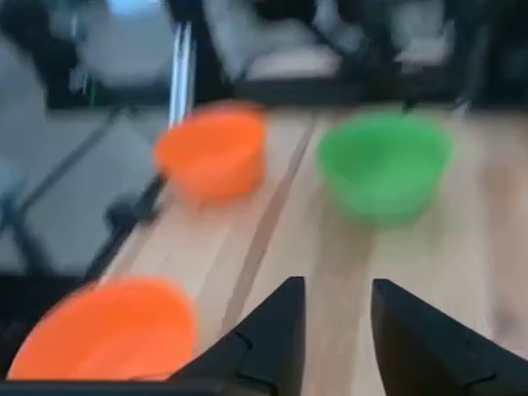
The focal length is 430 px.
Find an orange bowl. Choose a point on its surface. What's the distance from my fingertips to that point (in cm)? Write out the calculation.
Where the fingertips would meet: at (341, 295), depth ≈ 10.9 cm
Orange bowl: at (210, 150), depth ≈ 47.1 cm
Ahead = object depth − fingertip depth = 47.1 − 10.9 = 36.2 cm
Right of the fingertips ≈ -10.9 cm
Down from the fingertips ≈ -9.7 cm
Straight-line distance = √(ahead² + right² + down²) = √(36.2² + (-10.9)² + (-9.7)²) = 39.0 cm
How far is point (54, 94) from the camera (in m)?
0.610
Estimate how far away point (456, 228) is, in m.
0.356
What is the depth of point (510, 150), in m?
0.419
